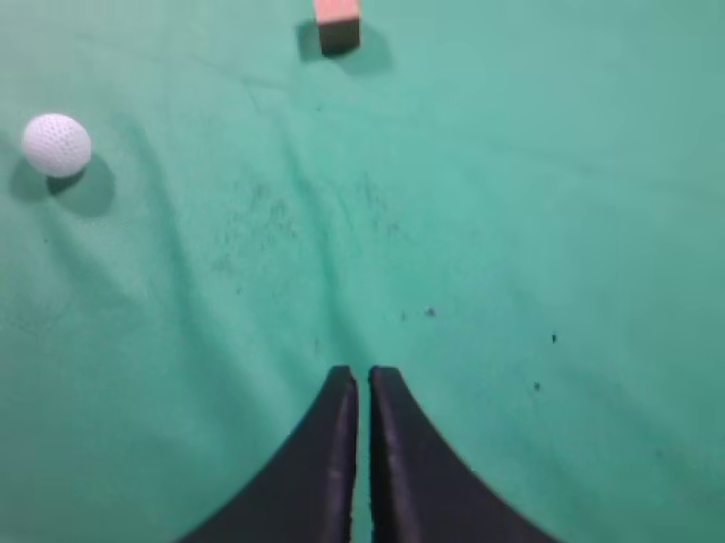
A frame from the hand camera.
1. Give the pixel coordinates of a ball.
(56, 144)
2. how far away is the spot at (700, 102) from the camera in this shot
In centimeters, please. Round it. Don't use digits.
forty centimetres
